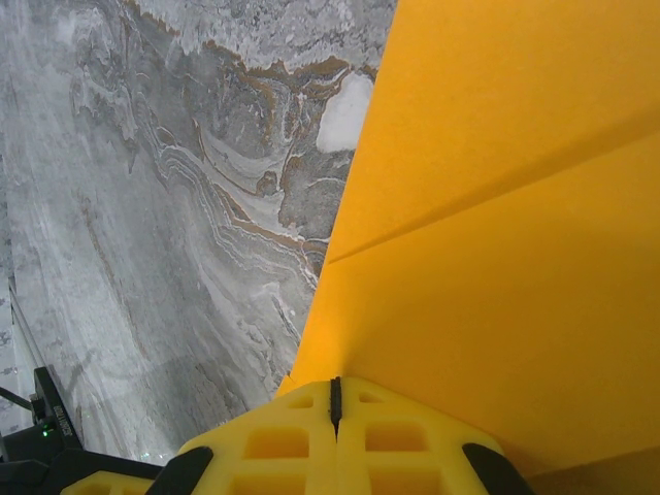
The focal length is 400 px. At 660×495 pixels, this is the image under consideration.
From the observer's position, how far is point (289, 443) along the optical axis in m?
0.072

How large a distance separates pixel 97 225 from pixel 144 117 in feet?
0.312

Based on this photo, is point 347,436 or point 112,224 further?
point 112,224

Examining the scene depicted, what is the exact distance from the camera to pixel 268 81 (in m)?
0.104

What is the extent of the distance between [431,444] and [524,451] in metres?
0.016

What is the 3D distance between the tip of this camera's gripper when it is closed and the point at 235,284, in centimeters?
5.2

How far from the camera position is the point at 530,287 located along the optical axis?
0.062 m

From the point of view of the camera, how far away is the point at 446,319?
7.3 cm

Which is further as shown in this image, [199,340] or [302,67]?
[199,340]

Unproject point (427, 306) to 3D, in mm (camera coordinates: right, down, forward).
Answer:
(18, 11, 76)

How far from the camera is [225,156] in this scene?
0.122 meters

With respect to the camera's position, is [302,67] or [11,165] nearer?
[302,67]

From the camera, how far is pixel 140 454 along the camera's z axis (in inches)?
8.79

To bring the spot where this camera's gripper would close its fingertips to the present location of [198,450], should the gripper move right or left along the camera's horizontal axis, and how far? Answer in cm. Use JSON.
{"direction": "left", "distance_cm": 2.2}

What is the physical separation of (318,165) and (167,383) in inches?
5.36

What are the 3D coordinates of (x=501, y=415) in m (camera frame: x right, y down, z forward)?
(0.029, 0.028, 0.067)

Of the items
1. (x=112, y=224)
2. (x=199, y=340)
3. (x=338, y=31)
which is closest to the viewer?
(x=338, y=31)

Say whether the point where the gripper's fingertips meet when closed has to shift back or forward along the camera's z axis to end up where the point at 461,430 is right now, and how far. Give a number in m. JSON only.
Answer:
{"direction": "back", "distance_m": 0.027}

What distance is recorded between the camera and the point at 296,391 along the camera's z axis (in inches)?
3.28

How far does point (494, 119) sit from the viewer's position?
0.204 feet

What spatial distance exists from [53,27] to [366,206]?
269 mm

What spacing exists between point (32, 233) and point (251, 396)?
1.205ft

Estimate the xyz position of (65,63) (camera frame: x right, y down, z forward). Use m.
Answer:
(-0.156, -0.108, 0.234)

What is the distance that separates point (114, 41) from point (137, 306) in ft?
0.398

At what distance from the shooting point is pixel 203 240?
139mm

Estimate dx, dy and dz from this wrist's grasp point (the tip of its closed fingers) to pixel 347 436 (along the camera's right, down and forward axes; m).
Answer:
(0.002, -0.004, -0.028)

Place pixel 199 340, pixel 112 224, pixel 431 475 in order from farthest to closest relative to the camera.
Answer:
1. pixel 112 224
2. pixel 199 340
3. pixel 431 475
